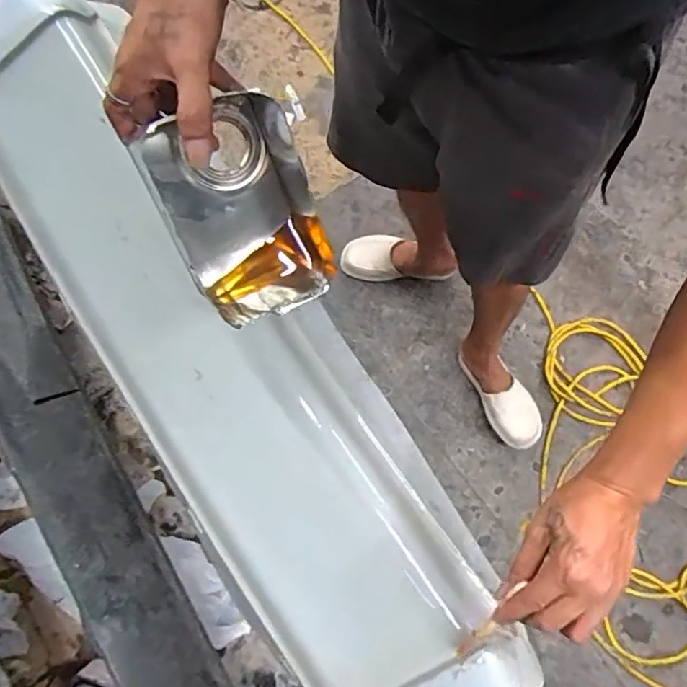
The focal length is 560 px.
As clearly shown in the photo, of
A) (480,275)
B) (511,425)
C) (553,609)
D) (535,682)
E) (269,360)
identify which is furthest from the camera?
(511,425)

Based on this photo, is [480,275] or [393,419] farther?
[480,275]

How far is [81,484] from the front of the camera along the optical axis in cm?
89.2

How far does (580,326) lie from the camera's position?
4.279 feet

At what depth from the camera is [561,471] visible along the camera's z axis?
1.27 meters

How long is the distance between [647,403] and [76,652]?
51.54 inches

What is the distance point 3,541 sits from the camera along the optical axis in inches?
45.77

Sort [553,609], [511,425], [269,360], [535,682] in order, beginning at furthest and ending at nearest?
[511,425] → [269,360] → [535,682] → [553,609]

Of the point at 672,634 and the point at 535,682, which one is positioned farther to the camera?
the point at 672,634

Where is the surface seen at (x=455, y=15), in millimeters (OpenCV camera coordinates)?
(79, -229, 377)

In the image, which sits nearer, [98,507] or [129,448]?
[98,507]

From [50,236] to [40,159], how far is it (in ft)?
0.35

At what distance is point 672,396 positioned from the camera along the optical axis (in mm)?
404

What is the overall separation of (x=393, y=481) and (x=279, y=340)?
0.22m

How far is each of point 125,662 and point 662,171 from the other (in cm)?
150.5

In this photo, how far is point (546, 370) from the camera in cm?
128.4

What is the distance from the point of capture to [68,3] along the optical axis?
0.70m

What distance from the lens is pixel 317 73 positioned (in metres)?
1.47

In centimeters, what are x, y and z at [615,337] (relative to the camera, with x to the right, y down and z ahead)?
(64.7, -1.8, 130.1)

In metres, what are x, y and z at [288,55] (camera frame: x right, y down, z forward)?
(-0.141, -0.762, 1.448)

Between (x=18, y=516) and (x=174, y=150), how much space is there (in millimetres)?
1154

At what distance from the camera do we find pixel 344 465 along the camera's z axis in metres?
0.65

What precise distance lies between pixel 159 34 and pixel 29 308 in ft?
2.46
